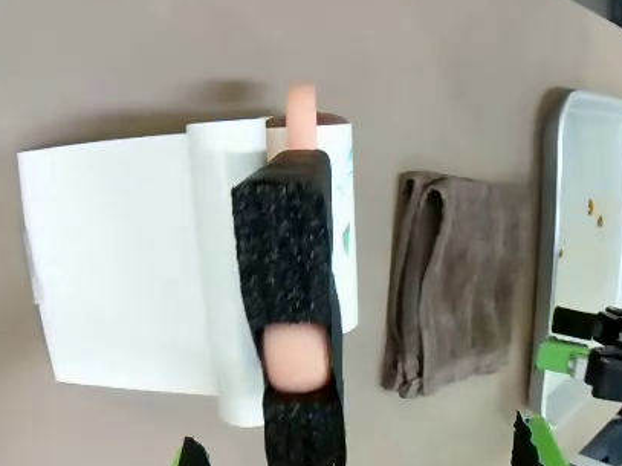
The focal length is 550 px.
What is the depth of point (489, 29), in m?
0.401
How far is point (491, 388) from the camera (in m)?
0.519
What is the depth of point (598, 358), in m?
0.350
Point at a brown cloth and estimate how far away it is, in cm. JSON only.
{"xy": [453, 258], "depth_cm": 40.7}
